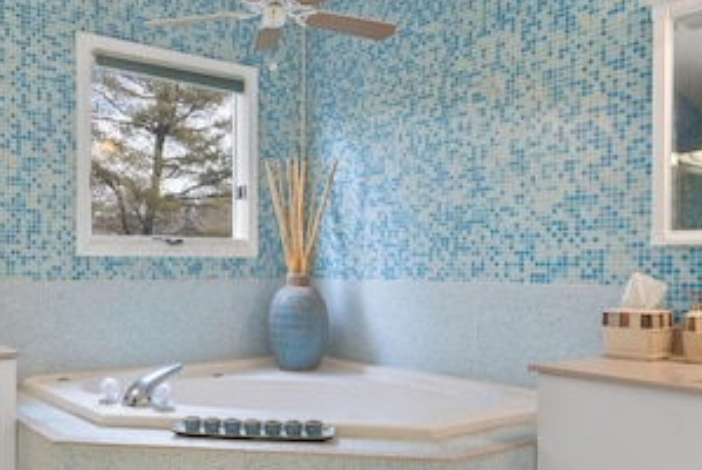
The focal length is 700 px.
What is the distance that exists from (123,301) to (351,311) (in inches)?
43.7

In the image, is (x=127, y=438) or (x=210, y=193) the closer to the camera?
(x=127, y=438)

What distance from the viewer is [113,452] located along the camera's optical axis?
1890 millimetres

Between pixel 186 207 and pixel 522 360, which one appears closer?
pixel 522 360

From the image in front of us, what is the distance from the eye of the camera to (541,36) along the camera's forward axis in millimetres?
2830

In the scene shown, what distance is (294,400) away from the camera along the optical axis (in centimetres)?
304

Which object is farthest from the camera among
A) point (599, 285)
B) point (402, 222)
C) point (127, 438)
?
point (402, 222)

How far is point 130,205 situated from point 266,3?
127 cm

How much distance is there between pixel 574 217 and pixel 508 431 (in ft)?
2.93

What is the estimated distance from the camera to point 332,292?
11.8 ft

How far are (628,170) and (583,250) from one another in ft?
1.01

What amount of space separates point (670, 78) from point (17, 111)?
2341 mm

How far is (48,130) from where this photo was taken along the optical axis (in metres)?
2.77

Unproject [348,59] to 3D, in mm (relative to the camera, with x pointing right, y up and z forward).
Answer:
(-35, 854, 3544)

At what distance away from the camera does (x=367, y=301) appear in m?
3.40

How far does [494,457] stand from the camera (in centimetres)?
203

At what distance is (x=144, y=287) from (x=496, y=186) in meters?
1.55

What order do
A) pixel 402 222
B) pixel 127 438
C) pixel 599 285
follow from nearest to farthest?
pixel 127 438 < pixel 599 285 < pixel 402 222

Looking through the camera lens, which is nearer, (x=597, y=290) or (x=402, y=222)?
(x=597, y=290)

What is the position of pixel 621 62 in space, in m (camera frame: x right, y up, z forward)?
(0.88, 0.58, 2.62)

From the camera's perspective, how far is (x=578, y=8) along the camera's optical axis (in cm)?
273

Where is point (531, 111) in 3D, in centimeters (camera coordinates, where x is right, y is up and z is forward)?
(65, 46, 285)

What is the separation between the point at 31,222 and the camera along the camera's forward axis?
8.88 ft
